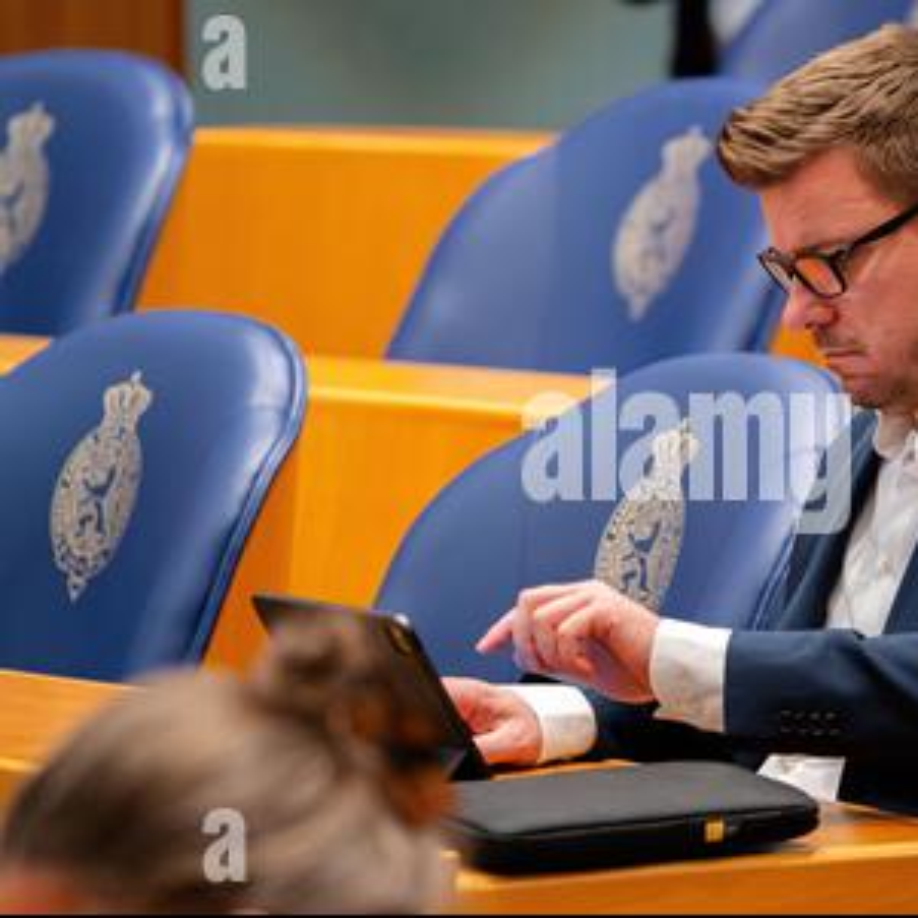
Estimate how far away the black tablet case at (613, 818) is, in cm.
354.5
